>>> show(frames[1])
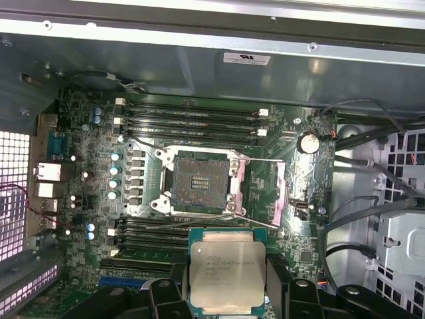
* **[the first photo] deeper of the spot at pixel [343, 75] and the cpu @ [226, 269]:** The spot at pixel [343, 75]
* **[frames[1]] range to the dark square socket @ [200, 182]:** 284 mm
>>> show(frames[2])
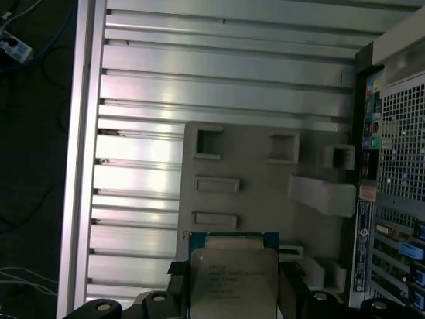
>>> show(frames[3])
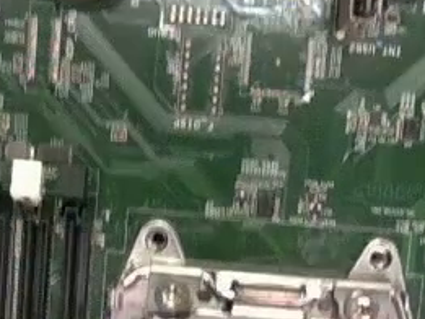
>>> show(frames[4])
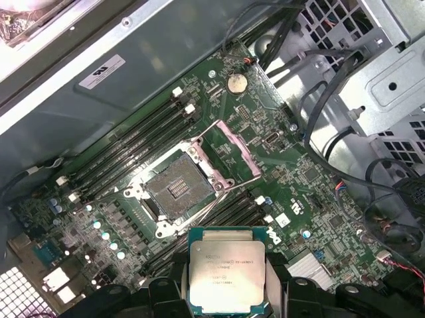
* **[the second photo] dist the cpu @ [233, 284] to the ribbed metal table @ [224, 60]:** 324 mm
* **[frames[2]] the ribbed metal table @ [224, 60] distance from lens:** 405 mm
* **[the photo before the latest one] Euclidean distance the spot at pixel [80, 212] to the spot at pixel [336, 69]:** 72 mm
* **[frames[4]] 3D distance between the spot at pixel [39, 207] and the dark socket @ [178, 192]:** 154 mm
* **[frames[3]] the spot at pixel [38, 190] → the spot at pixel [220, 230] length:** 46 mm
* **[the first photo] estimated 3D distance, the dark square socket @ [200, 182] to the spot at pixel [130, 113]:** 106 mm
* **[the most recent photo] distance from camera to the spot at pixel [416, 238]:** 266 mm
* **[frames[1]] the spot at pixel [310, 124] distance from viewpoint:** 286 mm
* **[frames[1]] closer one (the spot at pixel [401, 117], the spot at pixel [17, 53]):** The spot at pixel [17, 53]
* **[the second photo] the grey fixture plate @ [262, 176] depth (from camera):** 402 mm
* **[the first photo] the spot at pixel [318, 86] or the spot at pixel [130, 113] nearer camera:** The spot at pixel [318, 86]
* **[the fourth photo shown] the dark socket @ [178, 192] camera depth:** 279 mm
